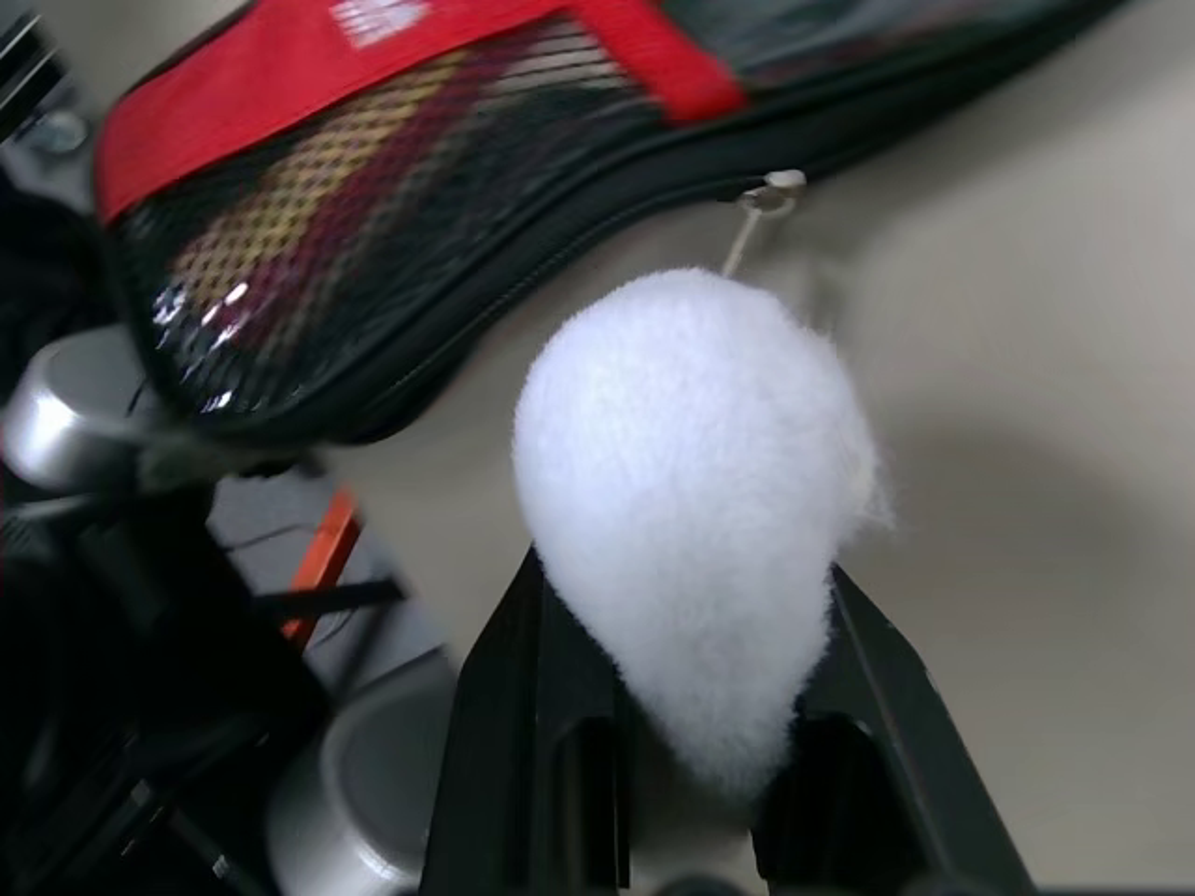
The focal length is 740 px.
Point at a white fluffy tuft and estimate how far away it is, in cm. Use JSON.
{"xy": [695, 452], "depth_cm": 5.8}
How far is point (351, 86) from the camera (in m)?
0.153
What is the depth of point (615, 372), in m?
0.062
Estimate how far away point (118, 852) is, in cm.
26.0
